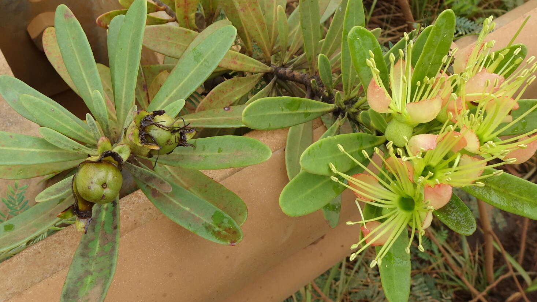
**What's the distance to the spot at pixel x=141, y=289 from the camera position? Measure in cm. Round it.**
31

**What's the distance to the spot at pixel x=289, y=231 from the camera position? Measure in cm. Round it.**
35

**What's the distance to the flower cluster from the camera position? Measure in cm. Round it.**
27

